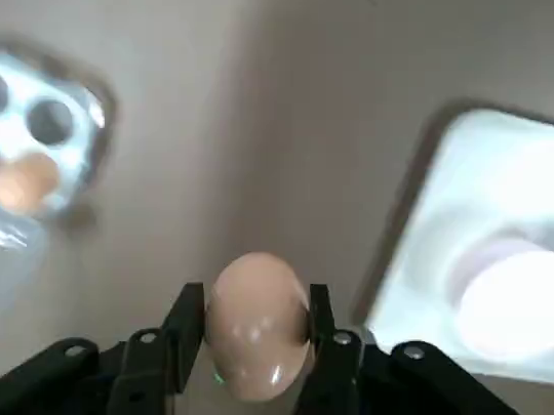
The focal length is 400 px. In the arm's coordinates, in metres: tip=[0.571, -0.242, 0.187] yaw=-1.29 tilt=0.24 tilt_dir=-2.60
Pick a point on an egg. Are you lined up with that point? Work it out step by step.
Egg: pixel (255, 324)
Where the gripper would land: (257, 303)
Error right in the image ≈ 0.000 m
Error up in the image ≈ 0.005 m, after correcting for the viewing angle (in raw pixels, the point is below the landing spot)
Image right, in the arm's axes = (cos(yaw), sin(yaw)) = (cos(-1.29), sin(-1.29)) = (0.277, -0.961)
Image up, in the arm's axes = (-sin(yaw), cos(yaw)) = (0.961, 0.277)
Move = error right × image right + error up × image up = 0.000 × (0.277, -0.961) + 0.005 × (0.961, 0.277) = (0.005, 0.001) m
New position = tip + move = (0.571, -0.242) + (0.005, 0.001) = (0.576, -0.241) m
Length of the move = √(0.005² + 0.001²) = 0.005 m
Lined up (within 0.02 m)? 0.005 < 0.02, so yes
